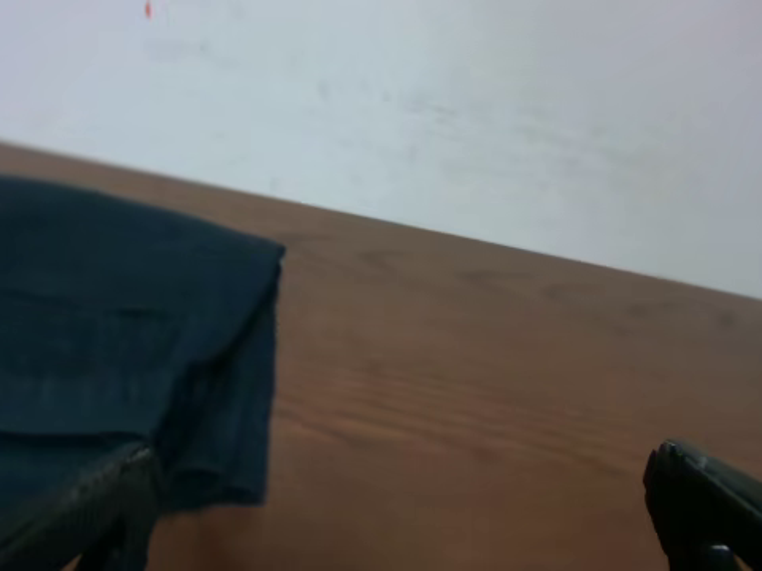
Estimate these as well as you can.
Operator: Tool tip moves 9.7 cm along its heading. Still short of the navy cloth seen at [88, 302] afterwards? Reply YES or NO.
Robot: YES
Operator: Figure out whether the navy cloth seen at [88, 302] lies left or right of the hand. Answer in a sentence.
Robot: With respect to the fingers, the navy cloth seen at [88, 302] is located on the left.
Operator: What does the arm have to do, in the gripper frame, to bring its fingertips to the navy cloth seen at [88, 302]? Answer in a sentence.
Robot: The hand-frame displacement from the fingertips to the navy cloth seen at [88, 302] is 18.6 cm to the left, 6.7 cm down and 19.2 cm forward.
